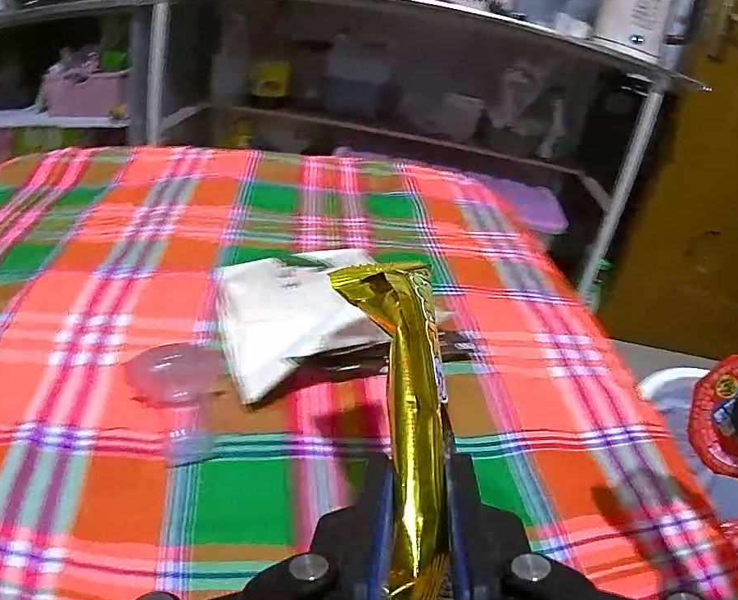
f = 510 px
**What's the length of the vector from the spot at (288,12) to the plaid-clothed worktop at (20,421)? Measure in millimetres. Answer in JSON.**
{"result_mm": 1188}

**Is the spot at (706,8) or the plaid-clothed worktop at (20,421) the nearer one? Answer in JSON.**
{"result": "plaid-clothed worktop at (20,421)"}

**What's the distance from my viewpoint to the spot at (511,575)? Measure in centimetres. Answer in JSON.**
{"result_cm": 6.8}

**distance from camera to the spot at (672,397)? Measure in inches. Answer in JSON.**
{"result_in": 15.7}

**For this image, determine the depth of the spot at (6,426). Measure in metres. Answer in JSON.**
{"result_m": 0.196}

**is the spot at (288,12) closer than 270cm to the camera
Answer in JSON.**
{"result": true}

